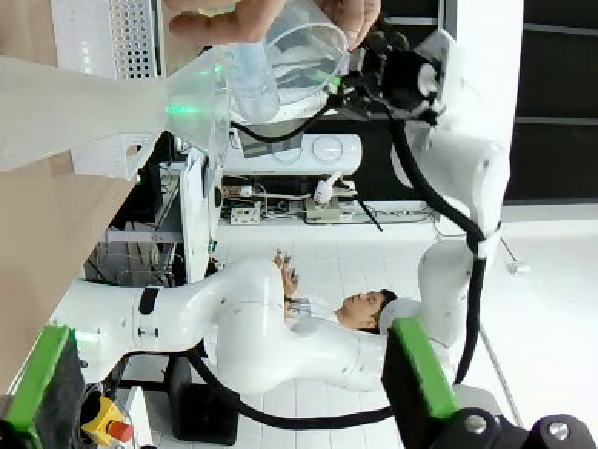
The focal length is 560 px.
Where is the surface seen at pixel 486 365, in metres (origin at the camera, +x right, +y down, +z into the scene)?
(1.290, 0.965, 3.590)

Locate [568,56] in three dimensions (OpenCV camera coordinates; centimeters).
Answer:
(248.1, -146.0, 449.7)

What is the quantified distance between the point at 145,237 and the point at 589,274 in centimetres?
393.1

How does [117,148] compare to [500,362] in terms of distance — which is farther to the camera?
[500,362]

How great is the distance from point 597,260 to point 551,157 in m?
1.086

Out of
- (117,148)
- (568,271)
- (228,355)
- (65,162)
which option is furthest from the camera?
(568,271)

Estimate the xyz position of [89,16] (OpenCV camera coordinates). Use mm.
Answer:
(-233, -234, 563)

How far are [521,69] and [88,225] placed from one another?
15.289ft

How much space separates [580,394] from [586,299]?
3.655 feet

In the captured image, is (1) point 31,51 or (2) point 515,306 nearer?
(1) point 31,51

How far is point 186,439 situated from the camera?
115.58 inches

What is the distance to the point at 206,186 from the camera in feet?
7.928

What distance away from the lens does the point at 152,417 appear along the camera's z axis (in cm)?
315.1

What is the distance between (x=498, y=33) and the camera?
4280mm

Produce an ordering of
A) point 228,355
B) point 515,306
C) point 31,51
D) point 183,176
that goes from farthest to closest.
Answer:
point 515,306 > point 183,176 > point 228,355 > point 31,51

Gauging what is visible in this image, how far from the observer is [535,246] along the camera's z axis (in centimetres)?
484.9

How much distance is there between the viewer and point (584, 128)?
4.884m

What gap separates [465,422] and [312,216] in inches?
196.84

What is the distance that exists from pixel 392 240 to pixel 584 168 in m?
2.174

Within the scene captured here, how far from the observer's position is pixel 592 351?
3.687m

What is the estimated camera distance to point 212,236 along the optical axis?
9.130ft

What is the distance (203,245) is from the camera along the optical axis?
2397 mm
